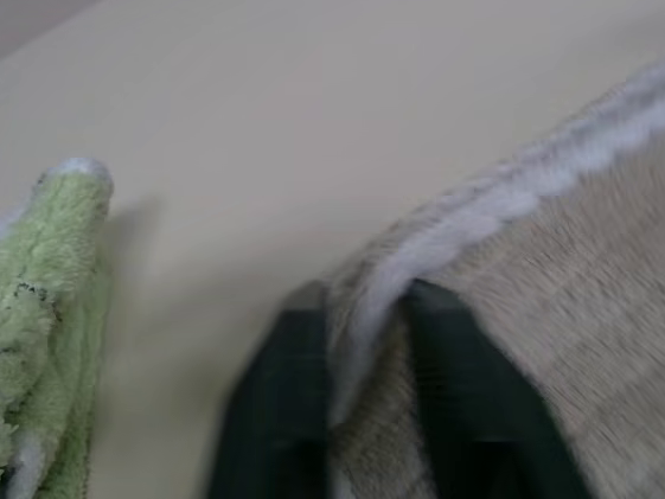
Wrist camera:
1. What depth would a depth sensor at the camera report for the surface at (652, 462)? (Unit: inches)
3.5 in.
2. Is the surface at (620, 285) more than 6.3 in from where the picture was taken? (Y/N)
N.
3. What is the depth value of the surface at (448, 258)? (Unit: inches)
4.2 in.
4. distance from camera to the surface at (588, 253)? (Unit: inches)
4.2 in.
5. Tell me the distance between the surface at (570, 296) and the surface at (620, 285). (Unit: inches)
0.4 in.
6. Depth comparison between the surface at (570, 296) and the surface at (273, 337): which is farther?
The surface at (570, 296).
7. From this vantage point, how far off is the surface at (45, 209)? (Unit: inches)
5.3 in.
8. how far apart the surface at (588, 253) and the surface at (652, 462)
(Unit: inches)
1.7 in.
